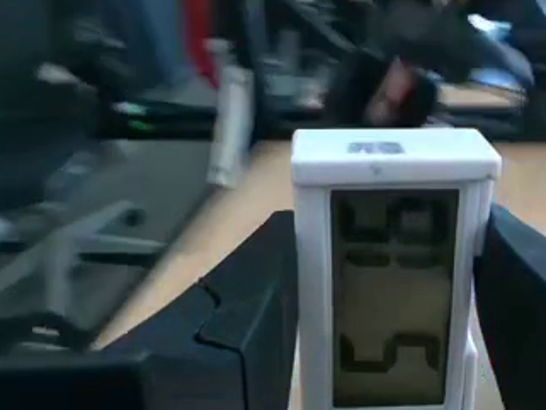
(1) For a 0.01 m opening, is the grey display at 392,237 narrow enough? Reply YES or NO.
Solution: NO
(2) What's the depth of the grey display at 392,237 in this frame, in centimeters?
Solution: 9.9 cm
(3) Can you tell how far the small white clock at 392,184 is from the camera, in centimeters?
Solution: 9.4 cm
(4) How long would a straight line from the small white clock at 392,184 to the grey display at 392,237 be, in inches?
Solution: 0.4 in
